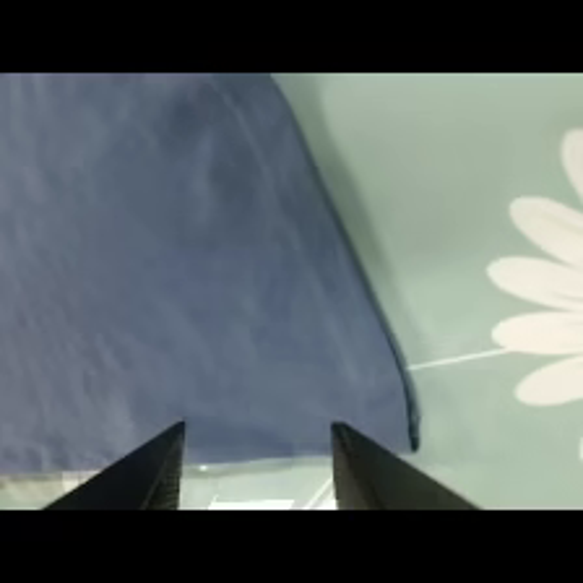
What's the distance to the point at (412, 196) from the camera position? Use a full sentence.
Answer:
Seen from the camera, the point at (412, 196) lies at a depth of 20.9 cm.
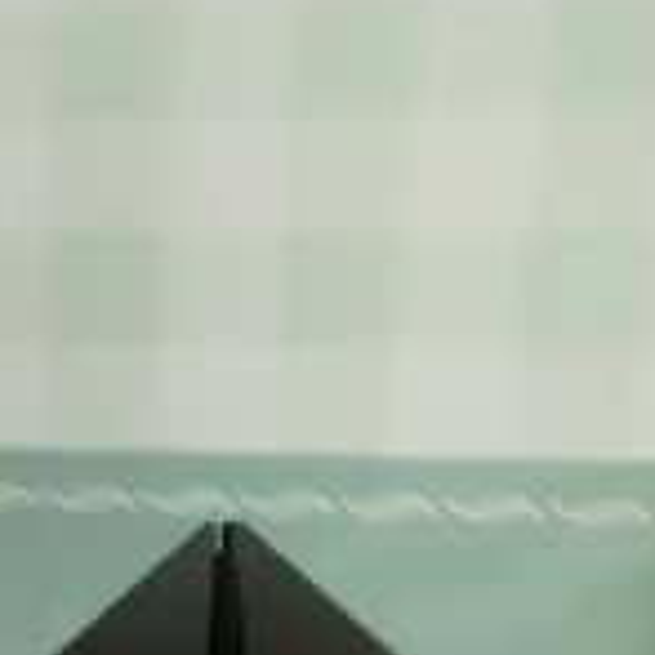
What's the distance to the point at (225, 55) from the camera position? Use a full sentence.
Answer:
Seen from the camera, the point at (225, 55) lies at a depth of 35.3 cm.
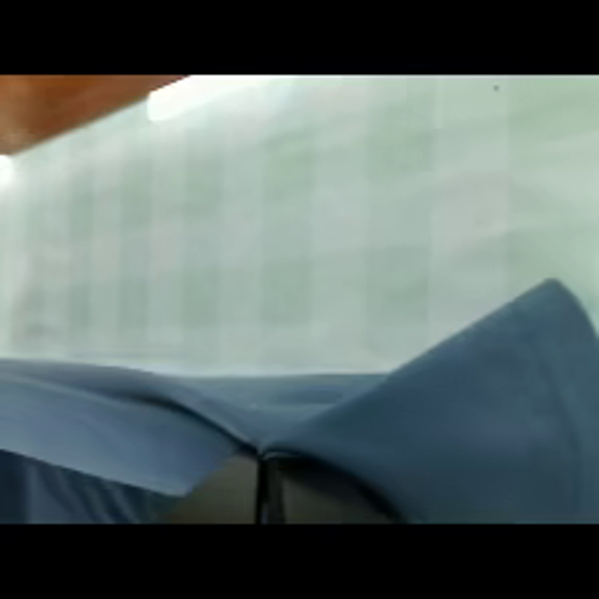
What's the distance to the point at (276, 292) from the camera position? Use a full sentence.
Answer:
Seen from the camera, the point at (276, 292) lies at a depth of 39.6 cm.
